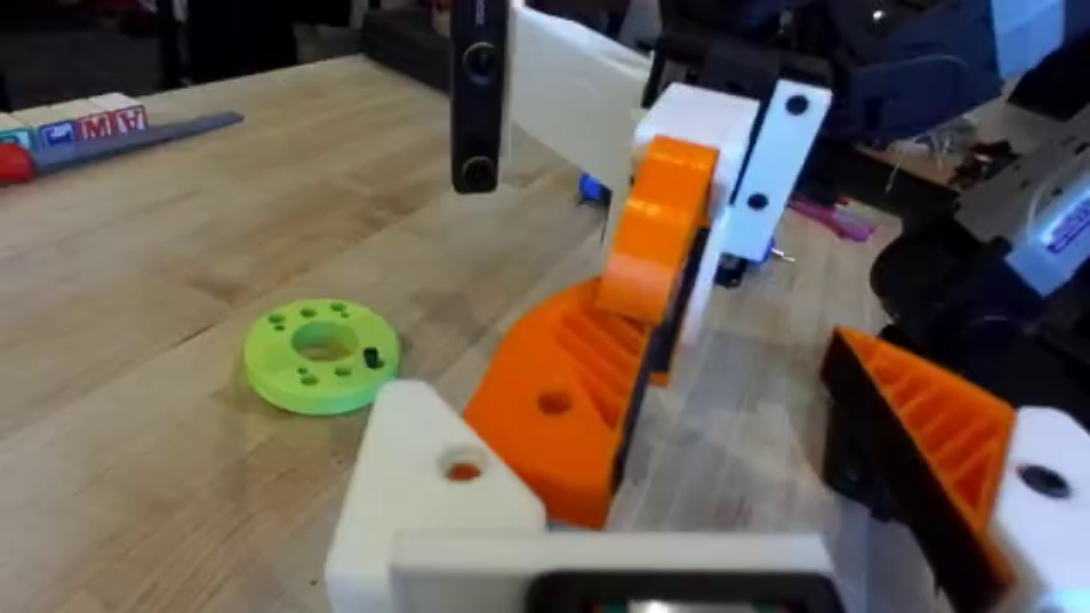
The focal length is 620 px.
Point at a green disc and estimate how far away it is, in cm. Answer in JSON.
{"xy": [324, 349], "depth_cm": 38.6}
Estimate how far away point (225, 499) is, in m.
0.296
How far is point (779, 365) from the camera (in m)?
0.499
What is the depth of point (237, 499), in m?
0.298
